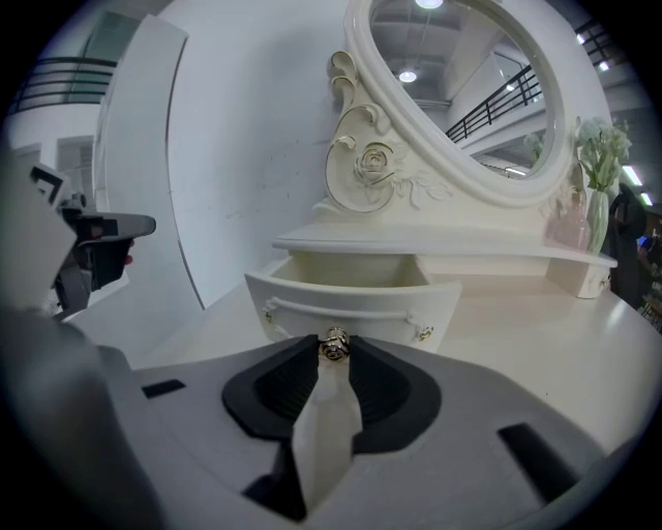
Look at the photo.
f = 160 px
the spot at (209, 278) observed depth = 51.2 cm
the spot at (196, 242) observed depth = 46.3 cm
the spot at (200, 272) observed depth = 51.7 cm
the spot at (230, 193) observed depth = 36.1 cm
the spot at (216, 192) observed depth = 37.0 cm
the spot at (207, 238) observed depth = 44.1 cm
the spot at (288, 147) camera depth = 29.0 cm
